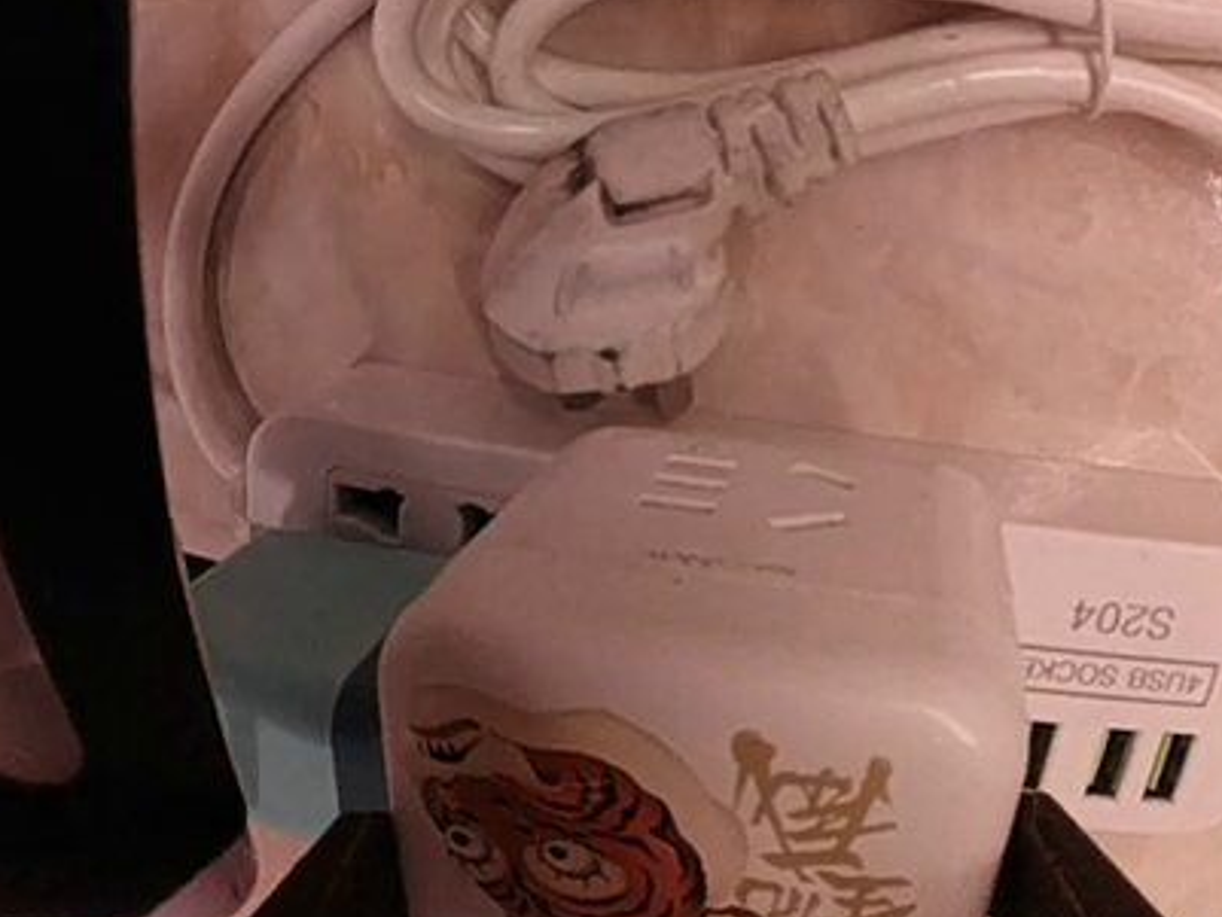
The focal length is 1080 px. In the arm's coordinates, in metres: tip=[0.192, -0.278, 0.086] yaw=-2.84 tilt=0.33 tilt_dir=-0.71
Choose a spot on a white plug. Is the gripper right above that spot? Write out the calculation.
White plug: pixel (607, 290)
Where the gripper would land: (690, 858)
Offset right in the image ~ -0.018 m
Offset up in the image ~ 0.047 m
Image right, in the arm's axes = (cos(yaw), sin(yaw)) = (cos(-2.84), sin(-2.84)) = (-0.955, -0.297)
Image up, in the arm's axes = (-sin(yaw), cos(yaw)) = (0.297, -0.955)
Move = offset right * image right + offset up * image up = -0.018 * (-0.955, -0.297) + 0.047 * (0.297, -0.955) = (0.031, -0.040) m
Target = tip + move = (0.192, -0.278) + (0.031, -0.040) = (0.223, -0.318) m
Length of the move = sqrt(0.031**2 + (-0.040)**2) = 0.051 m
Lined up (within 0.02 m)? 0.051 >= 0.02, so no
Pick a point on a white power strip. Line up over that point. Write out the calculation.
White power strip: pixel (1156, 610)
Where the gripper would land: (690, 858)
Offset right in the image ~ 0.055 m
Offset up in the image ~ 0.004 m
Image right, in the arm's axes = (cos(yaw), sin(yaw)) = (cos(-2.84), sin(-2.84)) = (-0.955, -0.297)
Image up, in the arm's axes = (-sin(yaw), cos(yaw)) = (0.297, -0.955)
Move = offset right * image right + offset up * image up = 0.055 * (-0.955, -0.297) + 0.004 * (0.297, -0.955) = (-0.051, -0.020) m
Target = tip + move = (0.192, -0.278) + (-0.051, -0.020) = (0.141, -0.298) m
Length of the move = sqrt((-0.051)**2 + (-0.020)**2) = 0.055 m
Lined up already (within 0.02 m)? 0.055 >= 0.02, so no
